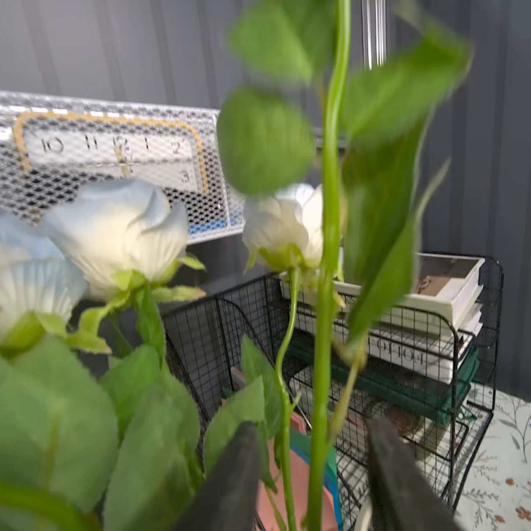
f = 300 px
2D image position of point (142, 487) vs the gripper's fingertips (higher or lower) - lower
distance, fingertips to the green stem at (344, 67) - 103 mm
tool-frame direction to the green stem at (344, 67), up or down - up
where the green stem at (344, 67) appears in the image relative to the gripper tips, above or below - above
